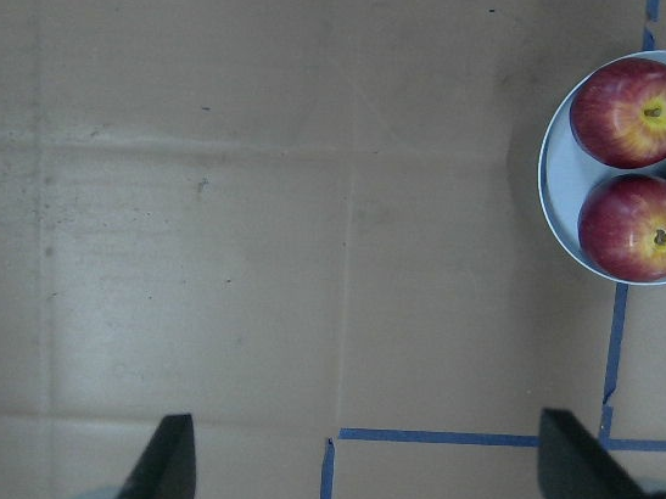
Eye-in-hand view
[INFO] camera depth of the apple at (633, 108): 38.6 cm.
[INFO] offset from gripper axis to the apple at (633, 108): 20.0 cm right, 10.9 cm up.
